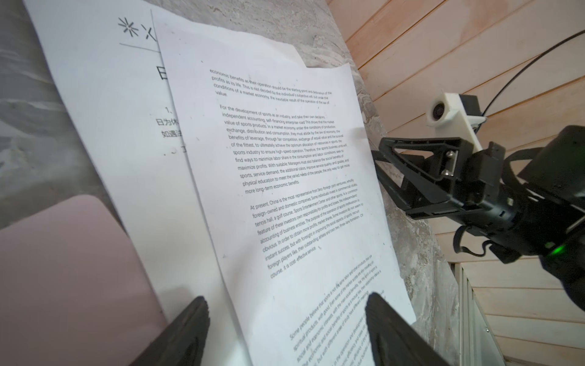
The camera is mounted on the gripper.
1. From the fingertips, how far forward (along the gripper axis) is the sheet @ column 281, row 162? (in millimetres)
108
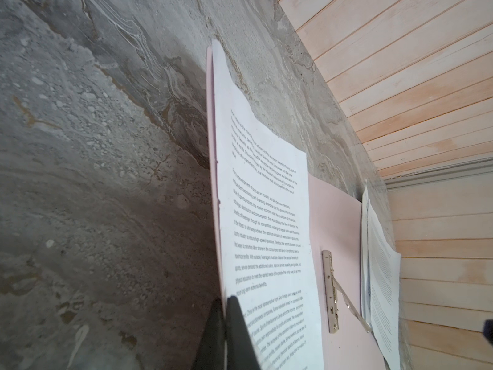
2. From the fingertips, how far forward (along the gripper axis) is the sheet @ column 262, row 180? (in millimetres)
116
